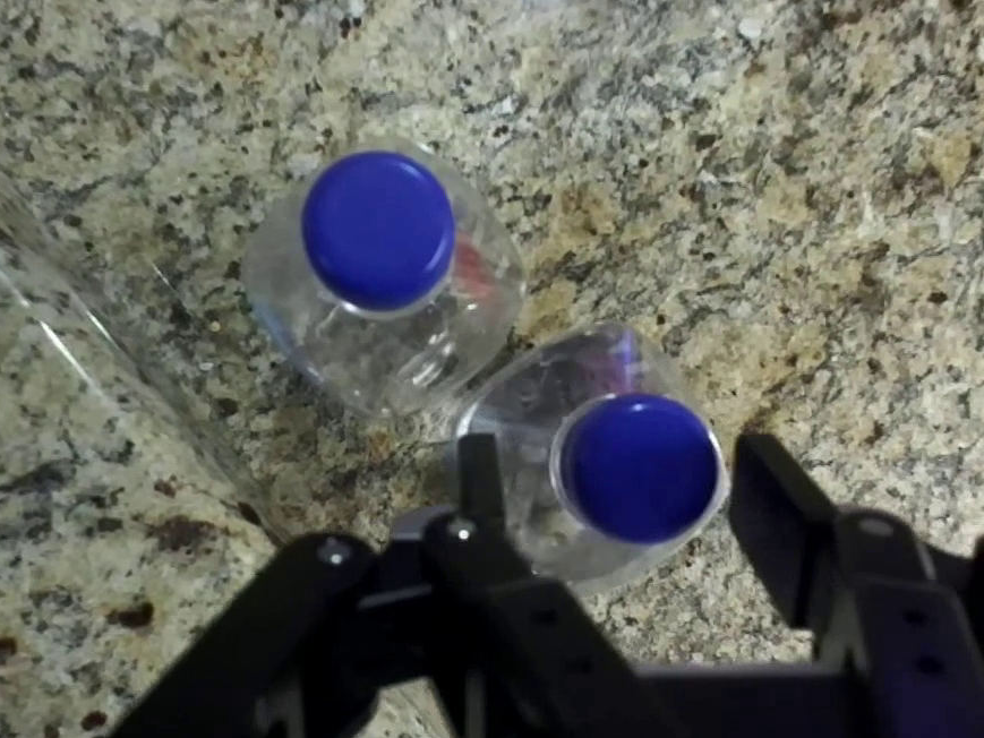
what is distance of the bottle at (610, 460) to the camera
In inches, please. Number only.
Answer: 6.4
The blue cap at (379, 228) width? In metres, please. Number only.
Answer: 0.029
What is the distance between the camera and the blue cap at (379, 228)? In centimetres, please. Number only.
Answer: 15.9
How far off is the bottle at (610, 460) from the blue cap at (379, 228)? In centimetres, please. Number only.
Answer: 6.3
